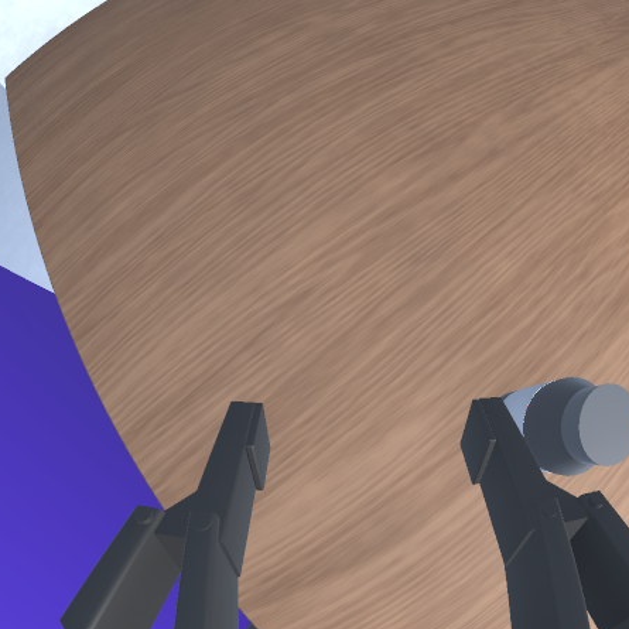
> Is the bottle inside 30 millimetres of the manipulator's finger tips? Return a boolean.
False
> How far is it from the fingertips to the point at (368, 454)?
86 millimetres
> For the next grasp on the point at (221, 26), shift left or shift right?
Left
> left/right distance from the fingertips to the point at (105, 208)
189 millimetres left
> the depth at the point at (221, 26)?
299 millimetres
